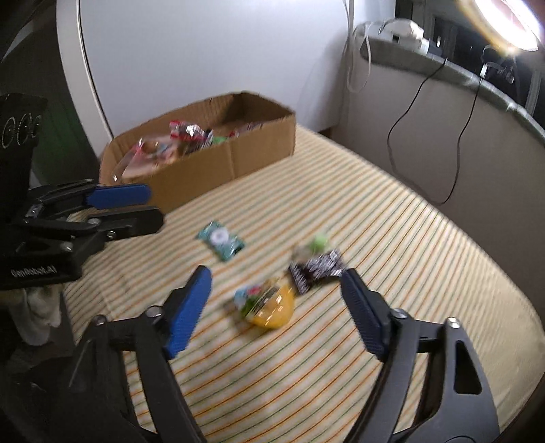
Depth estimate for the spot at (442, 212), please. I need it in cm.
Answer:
45.3
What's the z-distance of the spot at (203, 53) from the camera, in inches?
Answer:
10.7
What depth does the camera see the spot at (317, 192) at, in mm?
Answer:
240
